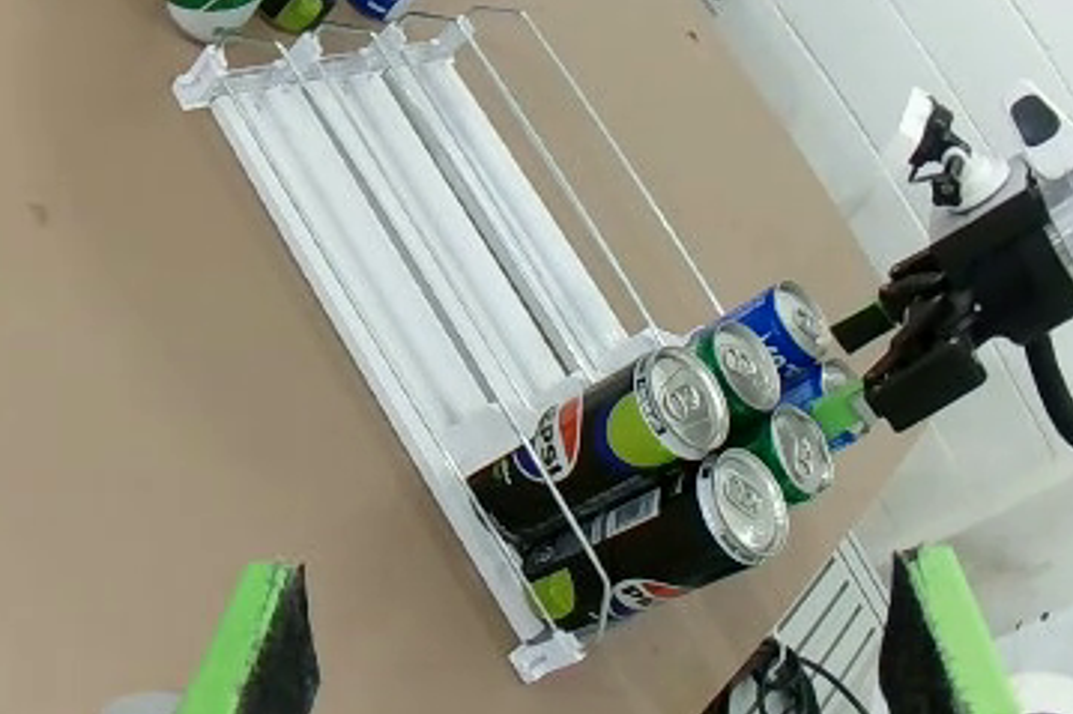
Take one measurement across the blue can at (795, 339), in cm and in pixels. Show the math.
Real size ≈ 5.4 cm
Endpoints: (756, 296), (818, 365)
Size in the image = √((818 − 756)² + (365 − 296)²) = 93 px
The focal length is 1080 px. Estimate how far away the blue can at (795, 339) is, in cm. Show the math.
Depth = focal length × real size ÷ size in the image = 1080 × 5.4 ÷ 93 = 62.7 cm
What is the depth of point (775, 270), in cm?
91.4
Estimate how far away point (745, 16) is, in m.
2.10
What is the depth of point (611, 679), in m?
0.57
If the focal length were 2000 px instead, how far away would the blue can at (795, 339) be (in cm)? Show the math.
Depth = focal length × real size ÷ size in the image = 2000 × 5.4 ÷ 93 = 116.1 cm
